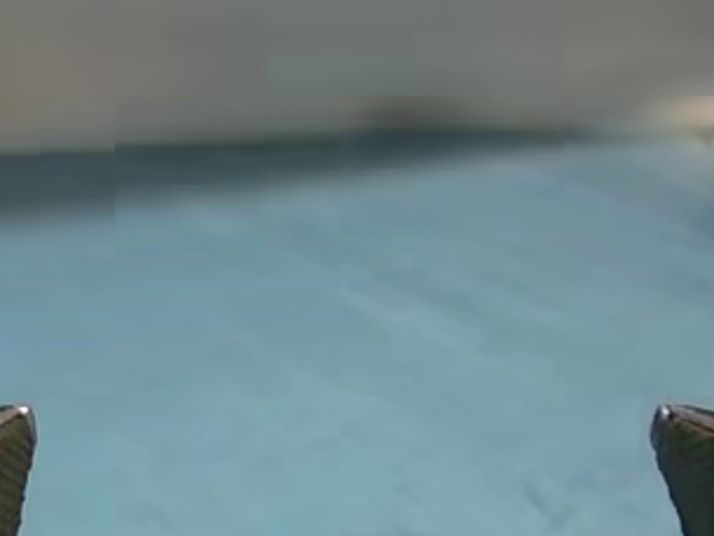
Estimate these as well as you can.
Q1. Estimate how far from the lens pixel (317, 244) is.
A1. Around 46.9 centimetres

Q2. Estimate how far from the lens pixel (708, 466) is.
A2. Around 9.8 centimetres

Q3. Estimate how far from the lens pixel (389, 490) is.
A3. Around 26.8 centimetres

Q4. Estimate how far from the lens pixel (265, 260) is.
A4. Around 43.9 centimetres

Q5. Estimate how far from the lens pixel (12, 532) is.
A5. Around 9.5 centimetres

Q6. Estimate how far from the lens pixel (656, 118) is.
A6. Around 92.5 centimetres

